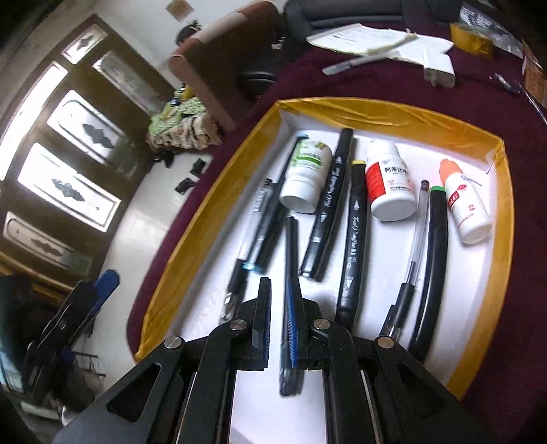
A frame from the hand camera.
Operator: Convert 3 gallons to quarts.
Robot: 3 gallons is equal to 12 quarts.
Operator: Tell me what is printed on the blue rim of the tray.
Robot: The tray's rim is yellow, not blue.
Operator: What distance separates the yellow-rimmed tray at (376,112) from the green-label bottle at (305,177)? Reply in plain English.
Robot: The distance of the yellow-rimmed tray at (376,112) from the green-label bottle at (305,177) is about 86mm.
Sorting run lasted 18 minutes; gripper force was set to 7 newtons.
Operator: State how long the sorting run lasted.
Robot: The sorting run lasted 18 minutes.
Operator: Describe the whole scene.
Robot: A white tray with a yellow rim sits on a dark maroon surface, holding several pens and three small white bottles. Black gripper fingers reach in from the bottom of the view. Behind the table are a pale floor, a brown door with glass panes and a padded brown seat.
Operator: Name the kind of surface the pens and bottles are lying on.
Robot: The white inside of a tray
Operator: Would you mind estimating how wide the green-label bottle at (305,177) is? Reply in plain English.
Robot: A gripper closing on the green-label bottle at (305,177) needs an opening of about 31mm.
